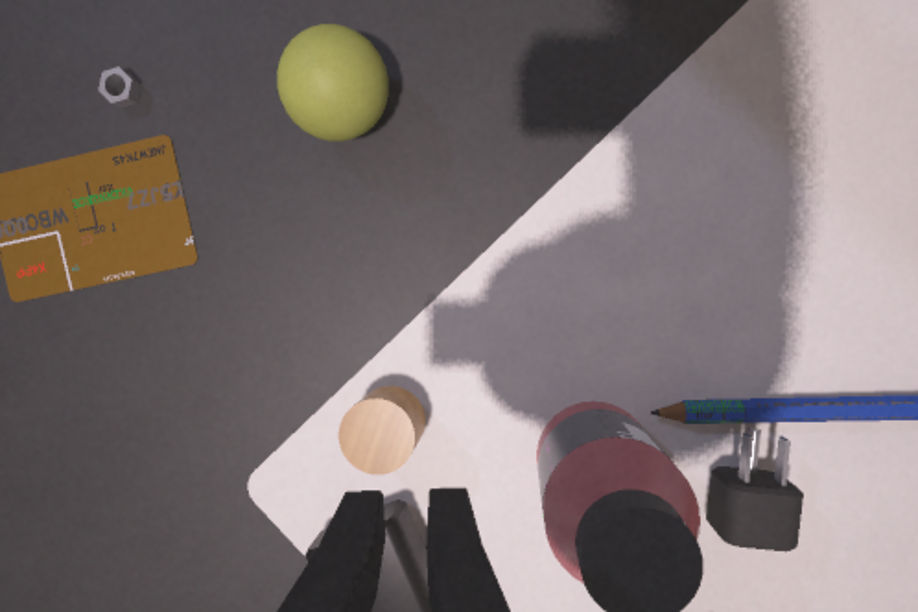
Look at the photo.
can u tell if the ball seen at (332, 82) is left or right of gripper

left

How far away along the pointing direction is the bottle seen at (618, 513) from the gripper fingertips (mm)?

26 mm

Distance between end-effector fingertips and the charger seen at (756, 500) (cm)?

14.9 cm

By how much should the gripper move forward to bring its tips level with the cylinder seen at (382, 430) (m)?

0.099 m

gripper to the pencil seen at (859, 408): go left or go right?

right

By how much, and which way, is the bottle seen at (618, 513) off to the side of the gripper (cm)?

right 5.0 cm

